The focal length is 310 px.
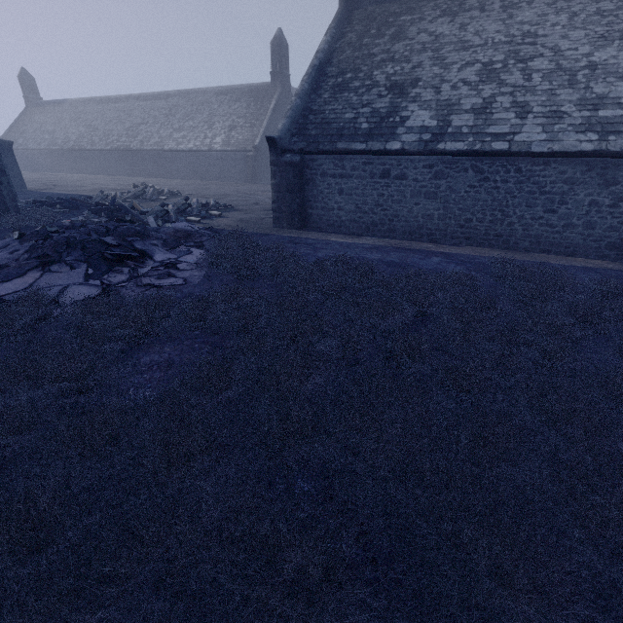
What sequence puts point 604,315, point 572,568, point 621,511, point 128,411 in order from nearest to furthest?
point 572,568
point 621,511
point 128,411
point 604,315

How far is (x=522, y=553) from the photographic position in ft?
7.16

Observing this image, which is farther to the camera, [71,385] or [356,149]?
[356,149]

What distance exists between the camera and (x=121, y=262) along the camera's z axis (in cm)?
801

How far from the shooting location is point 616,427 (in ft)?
10.5

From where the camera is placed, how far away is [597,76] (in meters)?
8.97

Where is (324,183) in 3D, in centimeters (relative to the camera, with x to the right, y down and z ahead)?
(49, -476, 1159)

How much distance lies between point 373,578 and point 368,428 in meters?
1.16

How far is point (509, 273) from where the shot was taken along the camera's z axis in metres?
7.29

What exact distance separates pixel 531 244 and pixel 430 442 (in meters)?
9.52

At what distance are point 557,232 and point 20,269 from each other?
1407 centimetres

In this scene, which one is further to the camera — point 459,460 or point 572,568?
point 459,460

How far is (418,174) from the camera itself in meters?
10.2

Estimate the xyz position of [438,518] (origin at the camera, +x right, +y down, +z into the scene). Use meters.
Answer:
(0.95, 1.54, 2.32)

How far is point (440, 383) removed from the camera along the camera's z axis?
397 cm

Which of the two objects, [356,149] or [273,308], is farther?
[356,149]

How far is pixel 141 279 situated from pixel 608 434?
8167 mm

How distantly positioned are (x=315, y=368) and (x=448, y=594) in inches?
95.3

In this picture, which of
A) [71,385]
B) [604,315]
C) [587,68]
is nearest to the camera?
[71,385]

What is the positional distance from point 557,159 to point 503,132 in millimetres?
1635

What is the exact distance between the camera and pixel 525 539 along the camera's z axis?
2.16m

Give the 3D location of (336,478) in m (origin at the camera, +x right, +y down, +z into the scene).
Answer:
(0.22, 1.50, 2.80)

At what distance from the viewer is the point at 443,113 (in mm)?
10039
